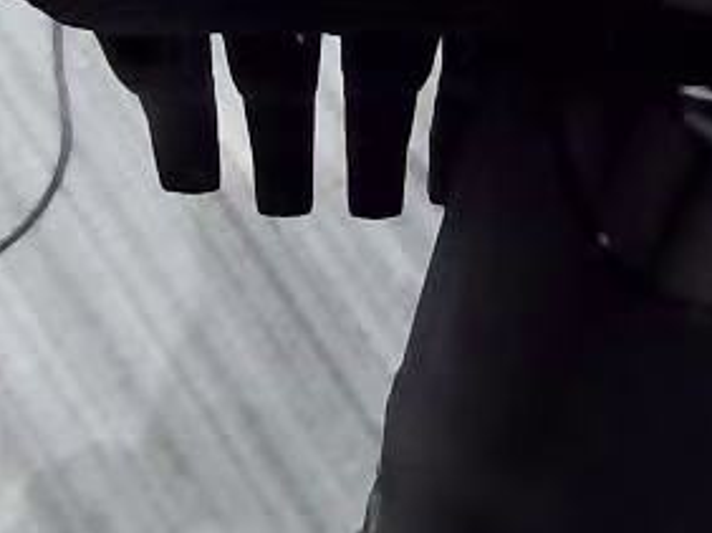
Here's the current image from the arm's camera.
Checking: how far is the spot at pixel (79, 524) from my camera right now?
Looks like 59.5 cm.
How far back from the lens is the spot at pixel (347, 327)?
Approximately 64.3 cm.
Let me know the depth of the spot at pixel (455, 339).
It's 7.8 cm away.
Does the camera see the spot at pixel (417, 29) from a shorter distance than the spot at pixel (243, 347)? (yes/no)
yes
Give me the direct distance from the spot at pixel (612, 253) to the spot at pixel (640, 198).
They're about 0.6 cm apart.
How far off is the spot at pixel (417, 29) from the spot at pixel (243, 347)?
That's roughly 58.2 cm.
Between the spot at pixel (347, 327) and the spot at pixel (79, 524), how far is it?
Looks like 25.2 cm.
